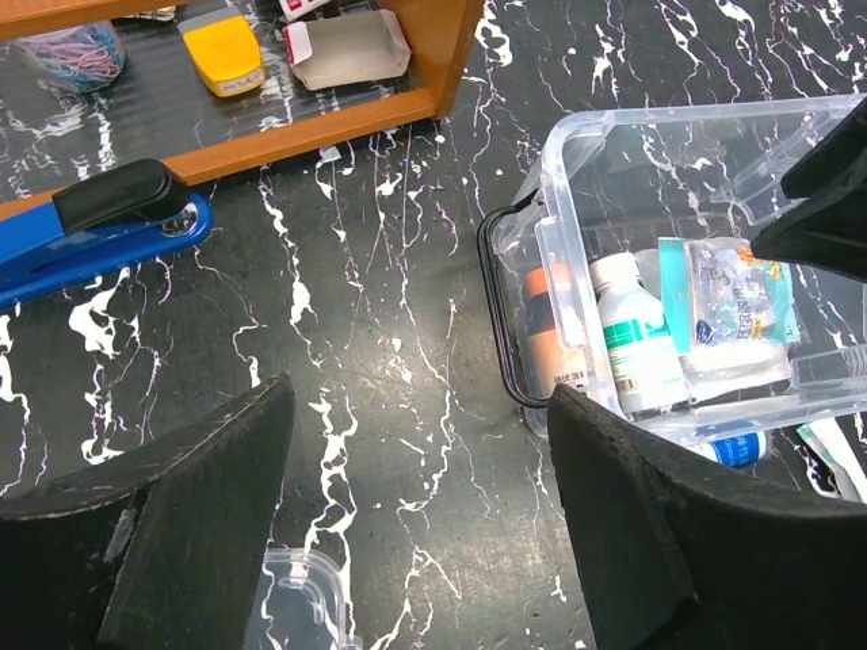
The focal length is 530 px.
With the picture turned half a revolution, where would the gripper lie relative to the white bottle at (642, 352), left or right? Right.
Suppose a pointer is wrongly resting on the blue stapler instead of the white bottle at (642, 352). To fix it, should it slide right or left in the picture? Right.
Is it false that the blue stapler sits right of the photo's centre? Yes.
